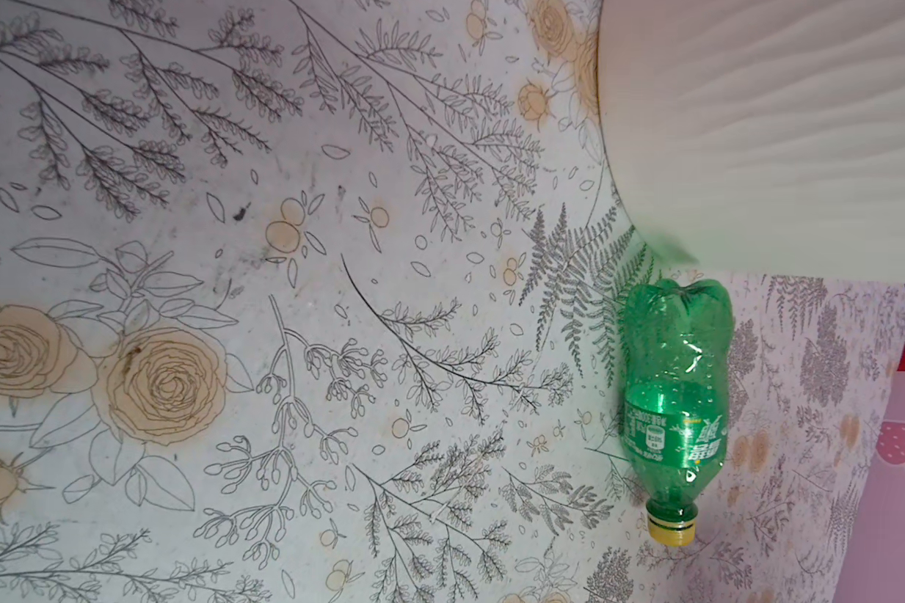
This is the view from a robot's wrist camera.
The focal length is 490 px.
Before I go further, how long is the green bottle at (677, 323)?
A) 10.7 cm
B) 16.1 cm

B

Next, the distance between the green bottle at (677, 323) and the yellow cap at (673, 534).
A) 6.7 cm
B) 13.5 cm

B

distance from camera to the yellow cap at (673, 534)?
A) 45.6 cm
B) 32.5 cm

B

